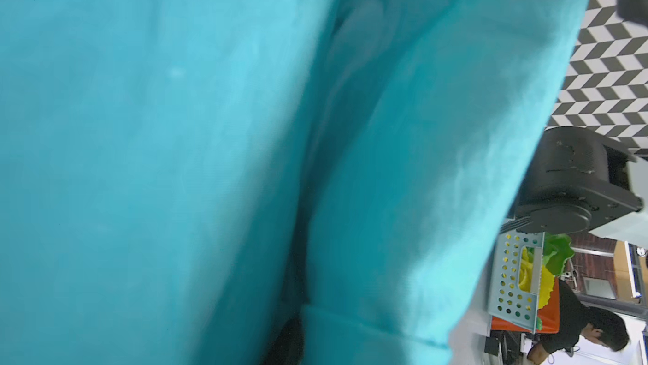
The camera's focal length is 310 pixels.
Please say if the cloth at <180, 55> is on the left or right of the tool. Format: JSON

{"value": "left"}

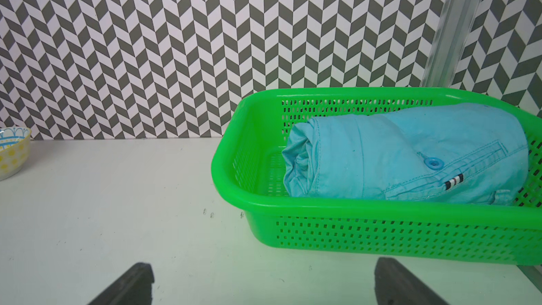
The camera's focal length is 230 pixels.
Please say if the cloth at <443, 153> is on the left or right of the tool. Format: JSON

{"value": "right"}

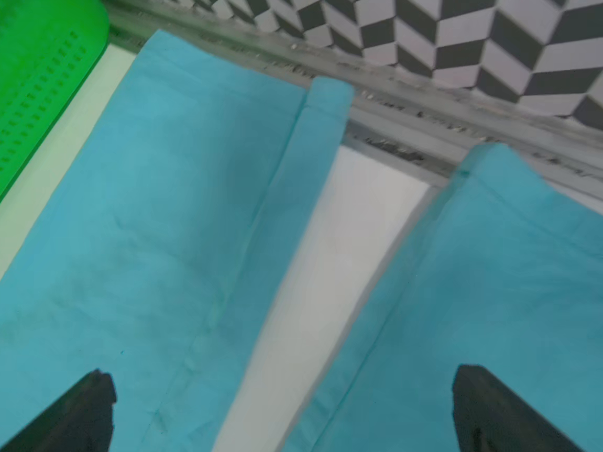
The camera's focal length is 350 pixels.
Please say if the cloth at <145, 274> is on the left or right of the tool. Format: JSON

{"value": "left"}

